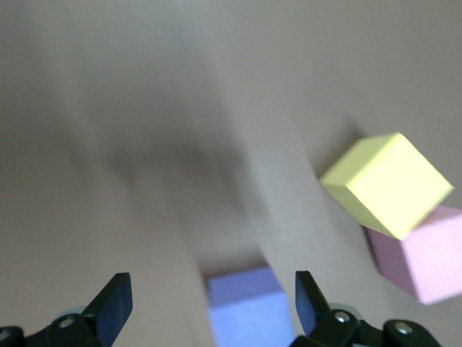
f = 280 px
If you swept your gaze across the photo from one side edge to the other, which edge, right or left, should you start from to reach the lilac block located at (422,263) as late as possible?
Left
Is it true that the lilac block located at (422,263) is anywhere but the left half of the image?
Yes
